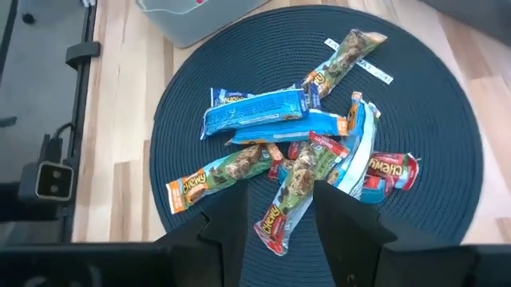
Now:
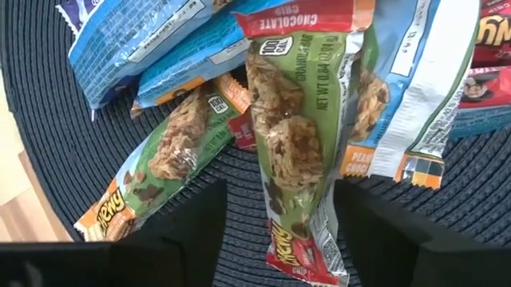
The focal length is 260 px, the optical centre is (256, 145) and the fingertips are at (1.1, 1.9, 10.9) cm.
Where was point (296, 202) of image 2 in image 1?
[291, 198]
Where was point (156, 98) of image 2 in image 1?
[241, 141]
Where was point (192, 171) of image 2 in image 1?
[243, 177]
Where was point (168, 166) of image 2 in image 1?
[234, 171]
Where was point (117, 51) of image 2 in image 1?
[237, 118]
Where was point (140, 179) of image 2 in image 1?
[218, 172]
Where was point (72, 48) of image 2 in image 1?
[214, 108]
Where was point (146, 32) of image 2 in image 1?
[252, 116]
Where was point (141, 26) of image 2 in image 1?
[252, 114]
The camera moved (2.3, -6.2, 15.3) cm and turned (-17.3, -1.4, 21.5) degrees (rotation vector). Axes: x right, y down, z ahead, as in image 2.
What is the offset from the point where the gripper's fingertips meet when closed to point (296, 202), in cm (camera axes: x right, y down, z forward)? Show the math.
Same point in image 1: (291, 198)
Lens distortion: small
Without the rotation = (291, 198) rotated by (17.3, 1.4, -21.5) degrees = (299, 103)
Parallax in y = 103 - 202 = -99 px
Pixels from centre = 103 - 145 = -42 px
Depth = (focal length * move down - pixels from centre * move ahead) / parallax = (260 * (-6.2) - (-42) * 15.3) / (-99) = (-1612 - (-642.6)) / (-99) = -969.4 / (-99) = 9.8 cm
Right of the camera = (x - centre x) * depth / focal length = (296 - 256) * 9.8 / 260 = 1.5 cm
Down from the camera = (y - centre y) * depth / focal length = (202 - 145) * 9.8 / 260 = 2.1 cm
From the fingertips = (right, down, depth) - fingertips = (1.5, 2.1, 9.8) - (1.1, 1.9, 10.9) = (0.4, 0.2, -1.1) cm
If I closed now, would that point be between the fingertips? yes
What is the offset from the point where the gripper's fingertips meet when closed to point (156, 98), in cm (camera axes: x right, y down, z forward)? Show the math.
Same point in image 1: (241, 141)
Lens distortion: small
Without the rotation = (241, 141) rotated by (17.3, 1.4, -21.5) degrees = (231, 67)
Parallax in x = 231 - 156 = 75 px
Pixels from centre = 231 - 256 = -25 px
Depth = (focal length * move right - pixels from centre * move ahead) / parallax = (260 * 2.3 - (-25) * 15.3) / 75 = (598 - (-382.5)) / 75 = 980.5 / 75 = 13.1 cm
Right of the camera = (x - centre x) * depth / focal length = (156 - 256) * 13.1 / 260 = -5.0 cm
Down from the camera = (y - centre y) * depth / focal length = (98 - 145) * 13.1 / 260 = -2.4 cm
From the fingertips = (right, down, depth) - fingertips = (-5.0, -2.4, 13.1) - (1.1, 1.9, 10.9) = (-6.1, -4.3, 2.2) cm
If I closed now, would that point be between the fingertips? no
